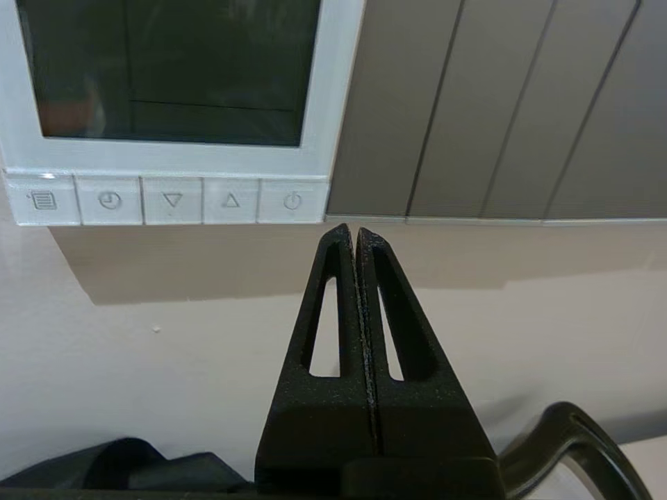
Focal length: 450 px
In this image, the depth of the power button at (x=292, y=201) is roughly 13.5 centimeters.
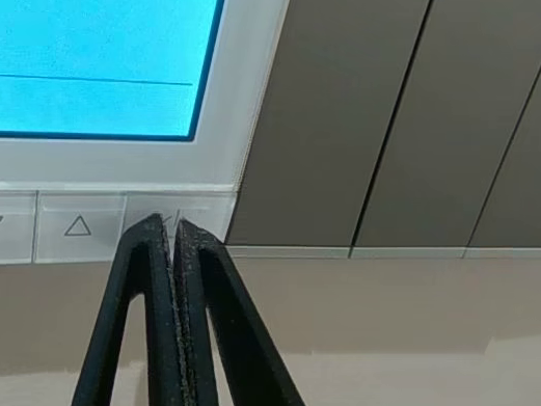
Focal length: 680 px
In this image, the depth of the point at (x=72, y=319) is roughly 14.7 centimeters.
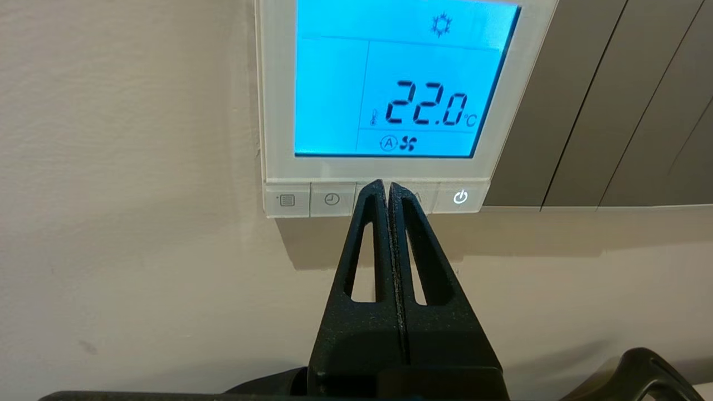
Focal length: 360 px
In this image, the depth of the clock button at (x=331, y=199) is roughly 13.0 centimeters.
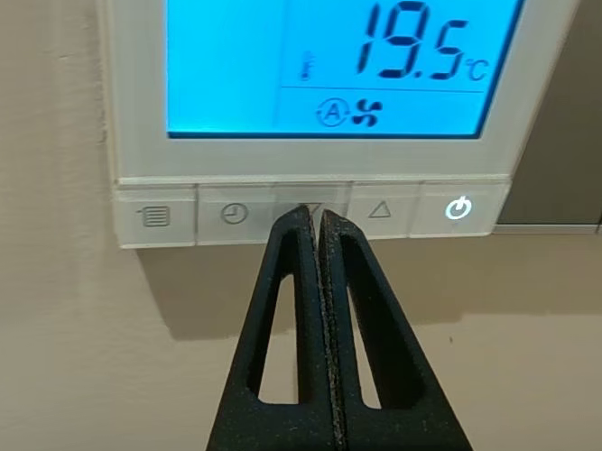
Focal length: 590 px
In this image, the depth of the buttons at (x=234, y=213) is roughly 12.0 centimeters.
